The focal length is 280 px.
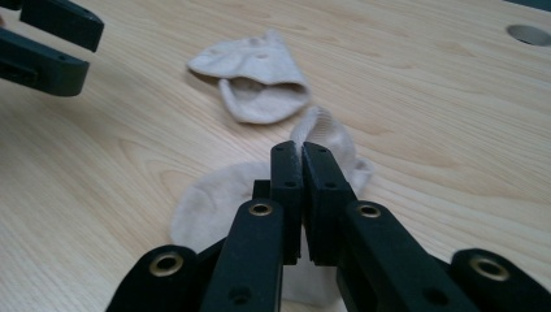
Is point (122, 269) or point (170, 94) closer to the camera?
point (122, 269)

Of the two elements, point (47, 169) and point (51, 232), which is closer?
point (51, 232)

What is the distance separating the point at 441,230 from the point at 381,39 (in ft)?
0.715

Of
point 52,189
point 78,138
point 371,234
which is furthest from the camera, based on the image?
point 78,138

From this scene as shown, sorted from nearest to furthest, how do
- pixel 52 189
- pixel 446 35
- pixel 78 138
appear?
pixel 52 189, pixel 78 138, pixel 446 35

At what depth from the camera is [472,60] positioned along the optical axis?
0.924ft

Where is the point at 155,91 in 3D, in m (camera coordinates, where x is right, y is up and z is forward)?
(-0.099, 0.054, 0.235)

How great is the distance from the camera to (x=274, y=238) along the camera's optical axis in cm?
6.1

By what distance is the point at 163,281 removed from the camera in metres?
0.055

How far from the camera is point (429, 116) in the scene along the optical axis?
0.226 meters

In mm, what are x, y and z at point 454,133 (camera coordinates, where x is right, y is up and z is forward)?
(137, 18, 214)

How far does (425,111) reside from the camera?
0.230m

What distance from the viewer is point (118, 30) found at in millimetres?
297

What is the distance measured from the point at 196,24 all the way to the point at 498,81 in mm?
307

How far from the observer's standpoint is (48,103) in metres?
0.222

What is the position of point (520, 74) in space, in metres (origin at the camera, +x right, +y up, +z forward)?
(0.236, 0.079, 0.268)

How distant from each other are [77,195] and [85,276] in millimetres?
53

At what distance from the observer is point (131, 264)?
0.147m

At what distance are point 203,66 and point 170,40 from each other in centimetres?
8.2

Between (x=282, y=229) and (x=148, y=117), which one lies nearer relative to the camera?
(x=282, y=229)

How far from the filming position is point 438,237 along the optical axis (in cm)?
16.1

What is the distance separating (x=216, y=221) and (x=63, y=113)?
0.157m

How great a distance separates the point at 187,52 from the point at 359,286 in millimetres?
268
